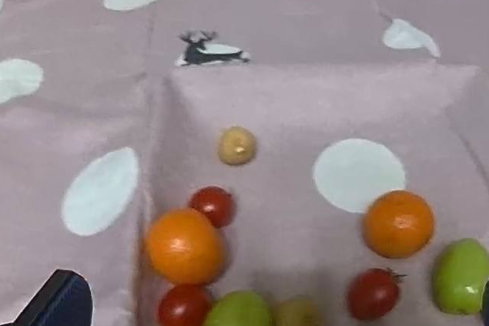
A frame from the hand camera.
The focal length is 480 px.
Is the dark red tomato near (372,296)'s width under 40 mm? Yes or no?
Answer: yes
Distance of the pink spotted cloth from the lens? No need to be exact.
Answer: 527 mm
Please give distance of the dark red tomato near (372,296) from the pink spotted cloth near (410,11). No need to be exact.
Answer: 375 mm
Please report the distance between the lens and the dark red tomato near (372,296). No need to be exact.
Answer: 249 mm
